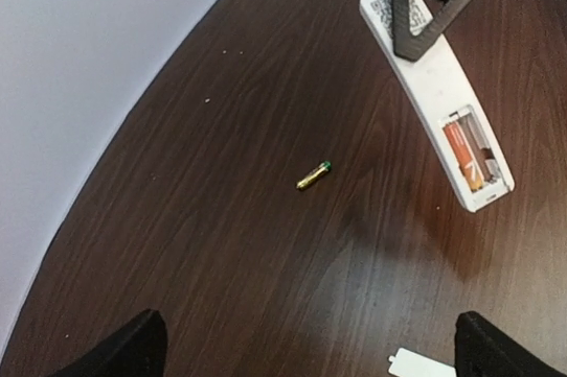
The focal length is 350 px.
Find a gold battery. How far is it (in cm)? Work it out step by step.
Location: (325, 166)
Endpoints: (297, 188), (329, 163)
Size in pixels = √((329 − 297)² + (188 − 163)²) = 41 px
Physical size ≈ 4.4 cm
Distance = focal length × physical size ÷ size in pixels = 350 × 4.4 ÷ 41 = 37.6 cm
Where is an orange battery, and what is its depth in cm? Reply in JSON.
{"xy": [470, 169], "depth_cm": 19.6}
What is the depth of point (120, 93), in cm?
57.4
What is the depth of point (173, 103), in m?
0.53
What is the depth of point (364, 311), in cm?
28.8
